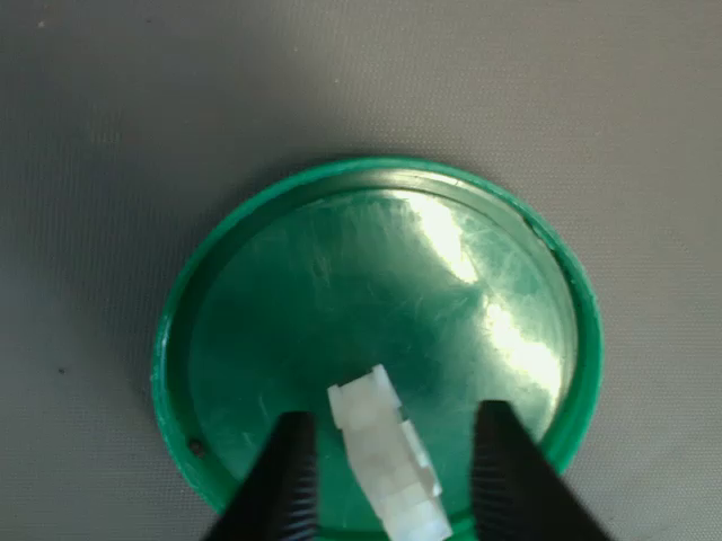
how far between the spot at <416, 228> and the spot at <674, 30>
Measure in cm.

5.4 cm

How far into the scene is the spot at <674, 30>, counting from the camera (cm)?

11.7 cm

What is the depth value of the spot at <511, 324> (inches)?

5.3 in

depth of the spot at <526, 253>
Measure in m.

0.130 m

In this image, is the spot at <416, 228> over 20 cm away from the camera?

No

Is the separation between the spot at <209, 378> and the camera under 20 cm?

Yes

